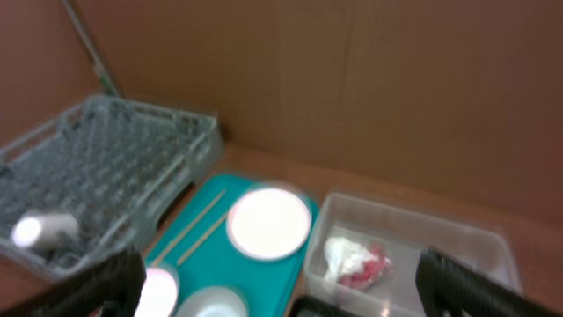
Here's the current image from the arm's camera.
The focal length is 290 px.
> checking depth order, the spot at (442,244) or the spot at (47,187) nearer the camera?
the spot at (442,244)
> Report the depth value at the spot at (377,109).
62.4cm
> How far is the spot at (371,287) from where the picture was taken?
52.9cm
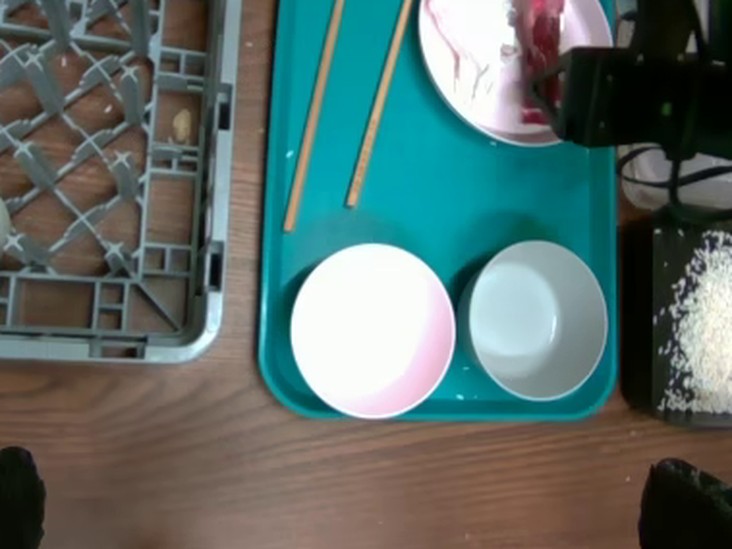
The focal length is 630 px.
> checking depth order, the spot at (591,227) or the spot at (653,548) nearer the camera?
the spot at (653,548)
> Report the depth value at the spot at (582,526).
53.1cm
> How far is the spot at (261,221) from where the picture was taken?
47.0cm
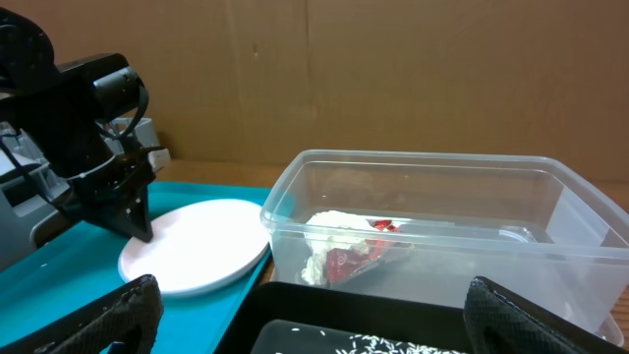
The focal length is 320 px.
> checking depth order, the spot at (328,260) or the spot at (413,57) nearer the camera?
the spot at (328,260)
> Report the depth value at the spot at (20,160).
42.5cm
> How far is the spot at (173,109) from where the picture was taken?
68.4cm
